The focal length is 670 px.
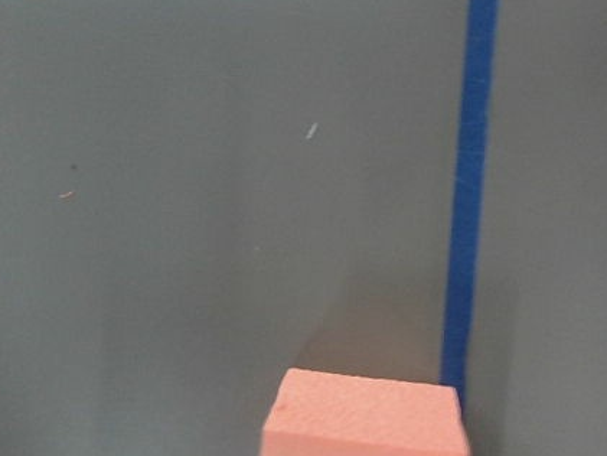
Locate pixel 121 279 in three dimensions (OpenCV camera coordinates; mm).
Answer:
(-63, 18, 238)

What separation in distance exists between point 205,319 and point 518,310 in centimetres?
10.9

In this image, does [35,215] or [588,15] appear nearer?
[588,15]

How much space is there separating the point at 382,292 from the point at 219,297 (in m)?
0.057

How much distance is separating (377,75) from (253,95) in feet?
0.139

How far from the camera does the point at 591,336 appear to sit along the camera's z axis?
22.5cm

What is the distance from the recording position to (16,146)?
0.776ft

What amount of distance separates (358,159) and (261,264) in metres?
0.049

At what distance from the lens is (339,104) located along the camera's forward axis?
0.226 m

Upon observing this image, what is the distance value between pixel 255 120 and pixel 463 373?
113 mm

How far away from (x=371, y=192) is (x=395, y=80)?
0.038 meters

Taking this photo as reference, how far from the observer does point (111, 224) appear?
0.236 meters

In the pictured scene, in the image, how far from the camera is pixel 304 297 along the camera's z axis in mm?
233

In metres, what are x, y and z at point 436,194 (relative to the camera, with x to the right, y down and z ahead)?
(0.045, -0.012, 0.226)

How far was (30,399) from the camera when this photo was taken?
0.245 m

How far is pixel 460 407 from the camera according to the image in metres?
0.229

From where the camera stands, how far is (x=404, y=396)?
21.5 centimetres

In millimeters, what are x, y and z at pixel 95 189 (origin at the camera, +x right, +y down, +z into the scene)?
(-71, -13, 236)

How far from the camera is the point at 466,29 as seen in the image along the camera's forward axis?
22.0 cm

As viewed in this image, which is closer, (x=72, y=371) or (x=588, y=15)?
(x=588, y=15)
